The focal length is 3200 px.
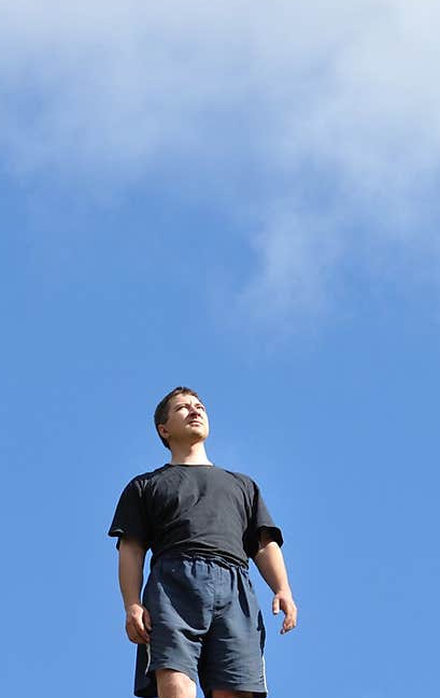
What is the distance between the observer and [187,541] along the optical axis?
16.5 metres

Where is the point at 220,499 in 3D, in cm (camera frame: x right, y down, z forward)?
(0, 80, 1696)

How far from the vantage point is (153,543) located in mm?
16824

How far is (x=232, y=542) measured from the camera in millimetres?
16700

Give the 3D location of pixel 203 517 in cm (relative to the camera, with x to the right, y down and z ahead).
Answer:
(-8, 88, 1666)

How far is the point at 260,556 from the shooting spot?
1720cm

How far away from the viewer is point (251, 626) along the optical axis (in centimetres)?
1651

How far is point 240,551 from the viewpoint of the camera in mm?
16733

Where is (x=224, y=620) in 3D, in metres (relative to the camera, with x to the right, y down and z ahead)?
(0.02, 1.37, 16.26)

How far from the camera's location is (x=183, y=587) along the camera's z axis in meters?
16.2

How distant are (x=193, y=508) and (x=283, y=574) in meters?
0.70

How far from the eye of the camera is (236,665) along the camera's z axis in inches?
634

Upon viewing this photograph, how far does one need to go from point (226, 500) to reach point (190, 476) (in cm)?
25

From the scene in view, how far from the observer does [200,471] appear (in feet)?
56.4
